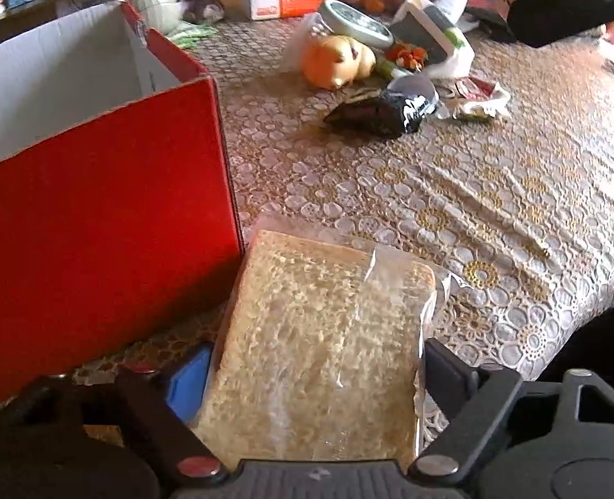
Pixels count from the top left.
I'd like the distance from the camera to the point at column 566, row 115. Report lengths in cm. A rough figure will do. 34 centimetres.
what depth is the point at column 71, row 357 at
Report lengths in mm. 153 millimetres.
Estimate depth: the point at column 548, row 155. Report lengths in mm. Somewhere near 279 millimetres.
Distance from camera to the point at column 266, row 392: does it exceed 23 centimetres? nope
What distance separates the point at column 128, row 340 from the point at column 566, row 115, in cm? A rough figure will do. Close to 42 centimetres.
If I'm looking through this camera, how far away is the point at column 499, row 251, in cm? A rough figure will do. About 21 centimetres from the camera.
